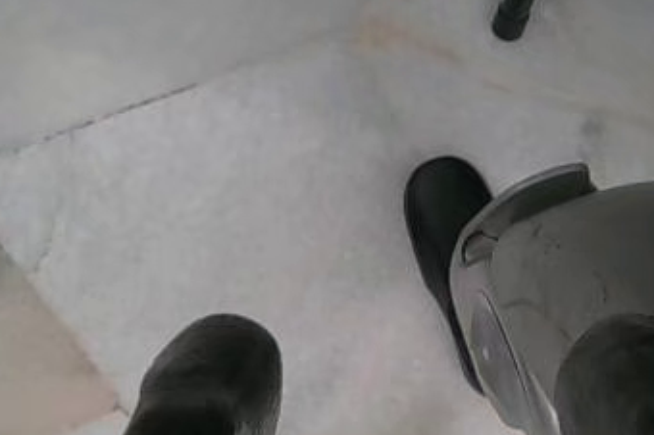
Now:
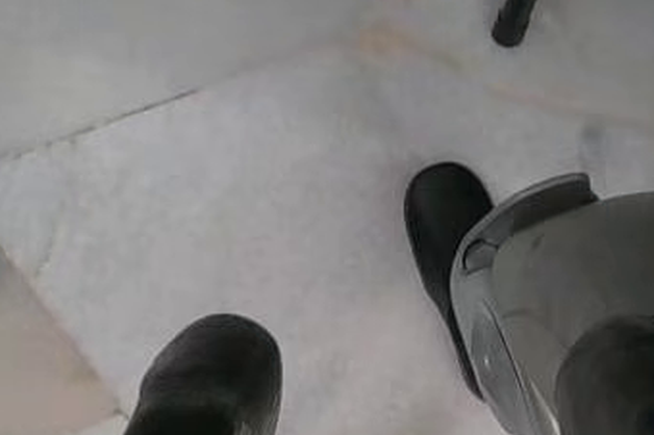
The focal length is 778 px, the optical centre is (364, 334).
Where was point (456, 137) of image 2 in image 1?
[456, 131]
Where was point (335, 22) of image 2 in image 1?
[334, 16]
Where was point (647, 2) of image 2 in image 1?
out of view
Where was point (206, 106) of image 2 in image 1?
[205, 101]
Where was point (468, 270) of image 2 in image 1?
[467, 262]
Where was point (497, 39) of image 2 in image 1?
[497, 33]
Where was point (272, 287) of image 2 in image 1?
[271, 282]
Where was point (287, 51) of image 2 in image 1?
[286, 45]
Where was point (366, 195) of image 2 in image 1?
[365, 190]
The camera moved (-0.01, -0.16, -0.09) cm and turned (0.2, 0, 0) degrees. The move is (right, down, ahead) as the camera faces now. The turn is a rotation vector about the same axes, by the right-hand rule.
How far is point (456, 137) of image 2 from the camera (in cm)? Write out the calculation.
Match in image 1: (456, 131)
Lens distortion: small
Corrected for the turn = (456, 131) rotated by (-0.2, 0, 0) degrees = (456, 134)
Disparity in y = 134 − 137 = -3 px, too small to triangulate
Estimated depth ≈ 57.5 cm
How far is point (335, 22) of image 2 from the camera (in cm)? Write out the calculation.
Match in image 1: (334, 16)
Lens distortion: small
Corrected for the turn = (334, 16) rotated by (-0.2, 0, 0) degrees = (334, 19)
Disparity in y = 19 − 22 = -3 px, too small to triangulate
Estimated depth ≈ 55.7 cm
